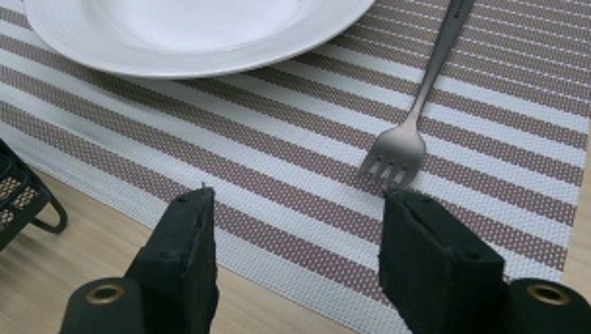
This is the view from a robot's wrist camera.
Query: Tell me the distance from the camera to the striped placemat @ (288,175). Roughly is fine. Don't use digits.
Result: Twenty centimetres.
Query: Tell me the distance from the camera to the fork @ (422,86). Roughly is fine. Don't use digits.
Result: Twenty-three centimetres.
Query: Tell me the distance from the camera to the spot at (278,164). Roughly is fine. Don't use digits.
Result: Twenty centimetres.
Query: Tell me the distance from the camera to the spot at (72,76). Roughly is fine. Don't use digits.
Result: Twenty-four centimetres.
